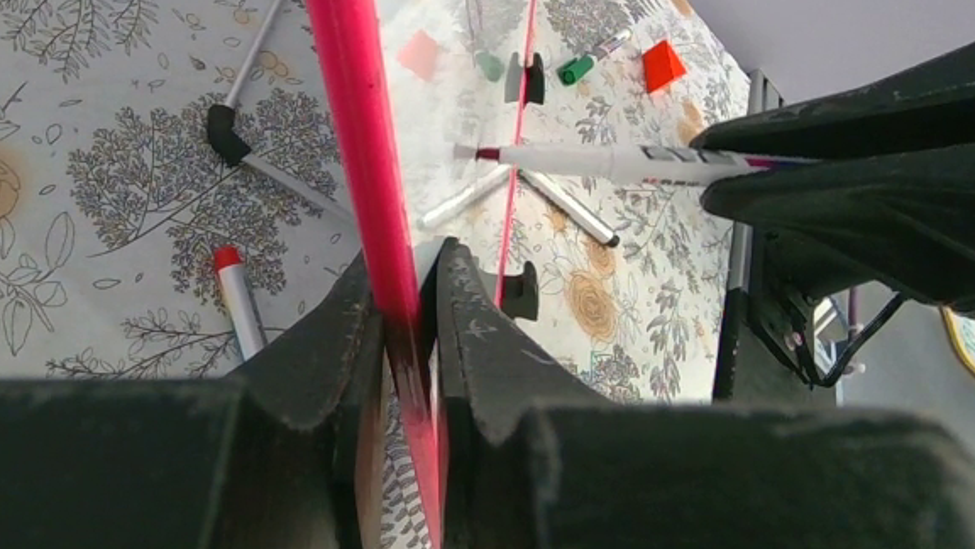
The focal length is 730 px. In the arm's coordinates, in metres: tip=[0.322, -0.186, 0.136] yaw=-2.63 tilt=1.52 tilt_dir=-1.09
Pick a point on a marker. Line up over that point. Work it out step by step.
Marker: pixel (627, 163)
Spot straight below the gripper: (407, 262)
Gap right in the image ≈ 0.056 m
Gap up in the image ≈ 0.041 m
Image right, in the arm's axes = (cos(yaw), sin(yaw)) = (cos(-2.63), sin(-2.63)) = (-0.872, -0.490)
Image up, in the arm's axes = (-sin(yaw), cos(yaw)) = (0.490, -0.872)
Move = gap right × image right + gap up × image up = 0.056 × (-0.872, -0.490) + 0.041 × (0.490, -0.872) = (-0.029, -0.063) m
New position = tip + move = (0.322, -0.186) + (-0.029, -0.063) = (0.293, -0.249) m
Distance to move = √((-0.029)² + (-0.063)²) = 0.069 m
Lined up to begin with (within 0.02 m)? 0.069 ≥ 0.02, so no
